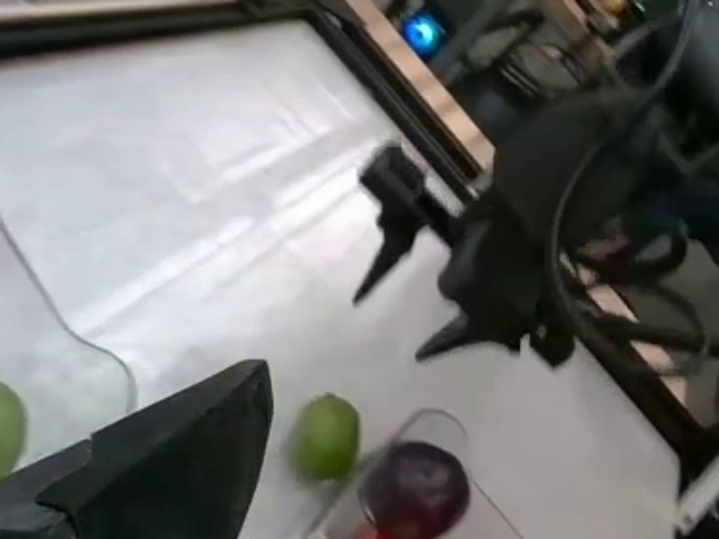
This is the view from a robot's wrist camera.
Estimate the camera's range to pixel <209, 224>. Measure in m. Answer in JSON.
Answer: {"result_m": 0.499}
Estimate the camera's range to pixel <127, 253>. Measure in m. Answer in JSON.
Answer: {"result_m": 0.442}
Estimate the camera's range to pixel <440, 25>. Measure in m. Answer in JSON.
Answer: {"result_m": 2.375}
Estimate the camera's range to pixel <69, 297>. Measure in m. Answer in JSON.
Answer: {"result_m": 0.402}
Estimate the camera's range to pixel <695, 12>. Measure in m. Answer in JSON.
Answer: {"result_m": 0.299}
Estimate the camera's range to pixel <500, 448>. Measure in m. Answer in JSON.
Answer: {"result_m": 0.562}
